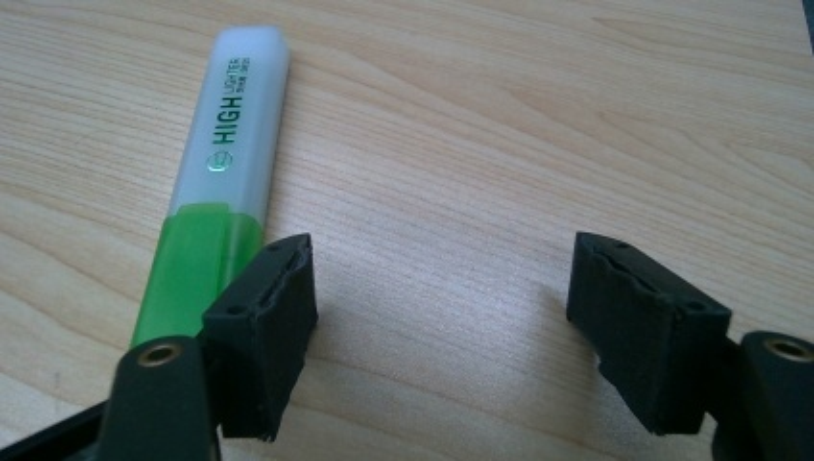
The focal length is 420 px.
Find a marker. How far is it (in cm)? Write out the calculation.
Location: (210, 241)
Opposite edges: (177, 179), (266, 203)
Size in the image = sqrt((266 - 177)^2 + (203 - 179)^2) = 92 px
Real size ≈ 2.4 cm
Distance = focal length * real size / size in the image = 420 * 2.4 / 92 = 11.0 cm
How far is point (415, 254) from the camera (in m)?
0.116
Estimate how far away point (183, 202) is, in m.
0.108
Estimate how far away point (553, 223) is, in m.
0.121
